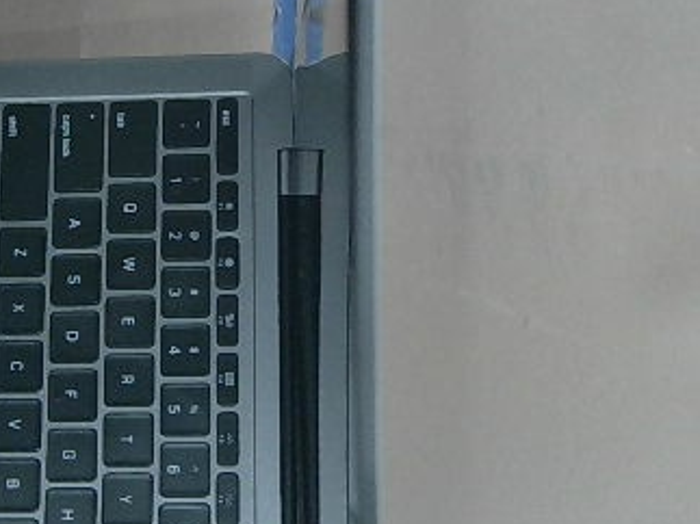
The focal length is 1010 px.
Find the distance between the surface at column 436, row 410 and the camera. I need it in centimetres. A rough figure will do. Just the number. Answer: 42
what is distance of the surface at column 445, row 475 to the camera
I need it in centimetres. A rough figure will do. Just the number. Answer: 42
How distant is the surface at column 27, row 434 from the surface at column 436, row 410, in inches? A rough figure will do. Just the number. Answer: 6
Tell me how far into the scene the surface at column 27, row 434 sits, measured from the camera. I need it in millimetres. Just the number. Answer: 347
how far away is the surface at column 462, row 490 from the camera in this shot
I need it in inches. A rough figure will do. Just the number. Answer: 16
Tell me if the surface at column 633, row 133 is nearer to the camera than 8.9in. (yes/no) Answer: No.
